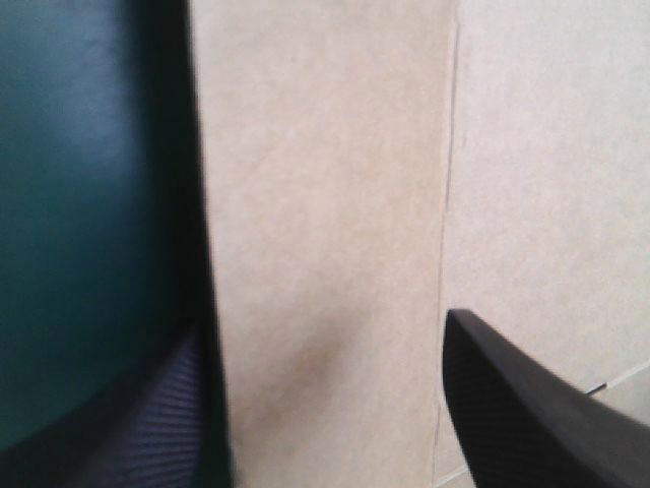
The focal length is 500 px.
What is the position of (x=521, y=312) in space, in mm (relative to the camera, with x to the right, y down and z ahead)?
(85, 40, 215)

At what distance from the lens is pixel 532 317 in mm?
220

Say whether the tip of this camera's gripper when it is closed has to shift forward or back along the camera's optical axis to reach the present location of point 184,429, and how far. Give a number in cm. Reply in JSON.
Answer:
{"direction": "back", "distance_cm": 2.0}

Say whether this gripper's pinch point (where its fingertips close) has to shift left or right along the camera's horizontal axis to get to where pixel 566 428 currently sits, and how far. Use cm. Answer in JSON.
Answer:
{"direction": "right", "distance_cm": 3.2}

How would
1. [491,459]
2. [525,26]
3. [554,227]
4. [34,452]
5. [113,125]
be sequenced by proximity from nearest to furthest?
[34,452] < [491,459] < [113,125] < [525,26] < [554,227]

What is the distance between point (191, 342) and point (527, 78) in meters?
0.148

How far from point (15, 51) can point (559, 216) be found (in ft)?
0.644

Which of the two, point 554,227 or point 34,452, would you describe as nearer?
point 34,452

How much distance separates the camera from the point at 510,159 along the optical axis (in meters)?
0.188

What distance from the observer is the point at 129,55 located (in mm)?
118

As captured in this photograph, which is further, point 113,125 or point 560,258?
point 560,258

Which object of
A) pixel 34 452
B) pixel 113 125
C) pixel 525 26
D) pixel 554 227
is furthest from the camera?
pixel 554 227

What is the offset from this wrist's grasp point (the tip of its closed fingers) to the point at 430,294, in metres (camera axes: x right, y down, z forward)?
(0.036, -0.005, 0.055)

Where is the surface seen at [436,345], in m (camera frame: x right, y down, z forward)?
(0.042, 0.046, 0.184)

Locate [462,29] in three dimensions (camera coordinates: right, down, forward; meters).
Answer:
(0.045, -0.061, 0.162)

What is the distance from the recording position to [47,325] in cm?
12.4

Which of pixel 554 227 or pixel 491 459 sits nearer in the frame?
pixel 491 459

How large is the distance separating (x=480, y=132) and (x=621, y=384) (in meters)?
0.185

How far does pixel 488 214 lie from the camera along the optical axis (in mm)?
190

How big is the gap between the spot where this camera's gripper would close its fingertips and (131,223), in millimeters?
58

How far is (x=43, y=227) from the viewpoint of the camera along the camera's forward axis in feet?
0.390

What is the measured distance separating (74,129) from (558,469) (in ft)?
0.376

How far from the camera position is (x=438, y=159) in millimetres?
162

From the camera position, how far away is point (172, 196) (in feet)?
0.424

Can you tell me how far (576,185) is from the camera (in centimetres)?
21.1

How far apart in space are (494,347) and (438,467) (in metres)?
0.139

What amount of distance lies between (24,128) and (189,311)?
0.060 m
